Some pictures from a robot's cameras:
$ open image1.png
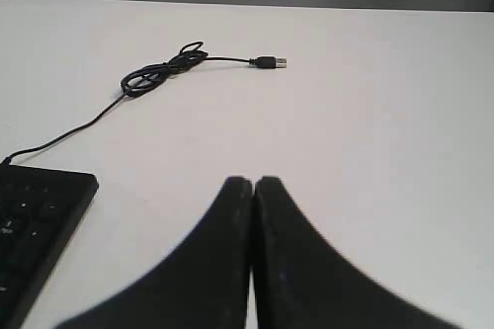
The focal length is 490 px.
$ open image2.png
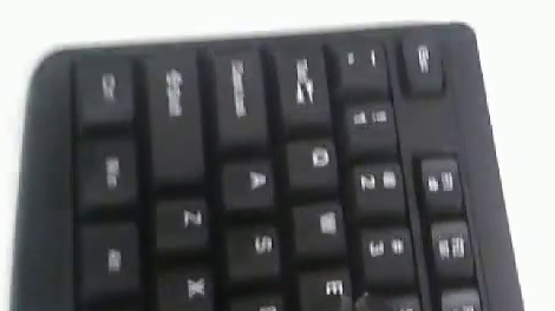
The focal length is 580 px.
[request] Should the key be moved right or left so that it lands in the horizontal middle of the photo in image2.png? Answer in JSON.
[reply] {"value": "right"}
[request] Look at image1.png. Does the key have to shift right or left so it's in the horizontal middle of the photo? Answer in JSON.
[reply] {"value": "right"}
